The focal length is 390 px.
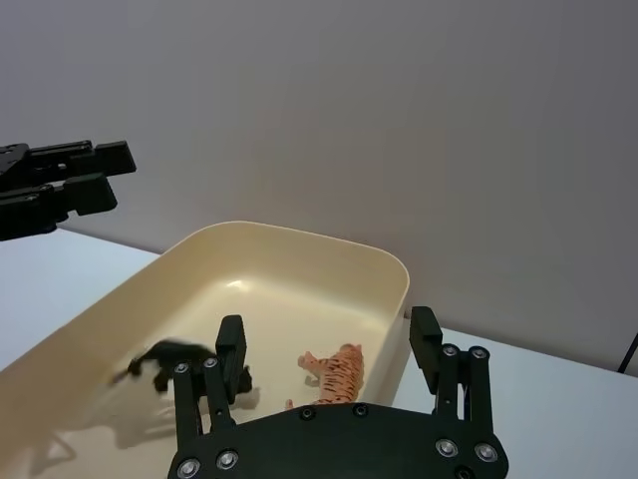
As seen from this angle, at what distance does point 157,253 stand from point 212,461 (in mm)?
491

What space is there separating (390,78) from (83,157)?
218 mm

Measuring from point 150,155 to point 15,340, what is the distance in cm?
25.2

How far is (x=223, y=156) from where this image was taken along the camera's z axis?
407 mm

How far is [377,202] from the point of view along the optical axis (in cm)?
35.8

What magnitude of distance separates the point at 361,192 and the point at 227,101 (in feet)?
0.50

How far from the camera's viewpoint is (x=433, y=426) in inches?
4.31

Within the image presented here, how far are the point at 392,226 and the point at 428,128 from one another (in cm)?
9.8

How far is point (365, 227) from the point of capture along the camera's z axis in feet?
1.25

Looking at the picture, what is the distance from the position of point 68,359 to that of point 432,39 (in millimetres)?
376

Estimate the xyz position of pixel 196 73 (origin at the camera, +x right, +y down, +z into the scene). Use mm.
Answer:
(-113, -155, 364)

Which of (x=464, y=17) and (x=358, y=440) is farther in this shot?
(x=464, y=17)

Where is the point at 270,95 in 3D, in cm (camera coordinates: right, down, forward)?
(-4.1, -12.7, 34.4)

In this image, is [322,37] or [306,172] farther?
[306,172]

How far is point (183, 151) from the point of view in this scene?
42.7cm

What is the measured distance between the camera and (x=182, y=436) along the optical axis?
119 mm

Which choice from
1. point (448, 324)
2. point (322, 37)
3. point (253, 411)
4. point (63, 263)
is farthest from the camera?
point (63, 263)

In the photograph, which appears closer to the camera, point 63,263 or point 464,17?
point 464,17

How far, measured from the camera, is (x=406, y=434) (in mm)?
107

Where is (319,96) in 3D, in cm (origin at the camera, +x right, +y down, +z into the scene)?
(0.1, -11.9, 32.5)

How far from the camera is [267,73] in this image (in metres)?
0.33

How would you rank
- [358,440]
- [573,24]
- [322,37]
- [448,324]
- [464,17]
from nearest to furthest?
[358,440] < [573,24] < [464,17] < [322,37] < [448,324]

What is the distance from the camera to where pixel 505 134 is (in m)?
0.28
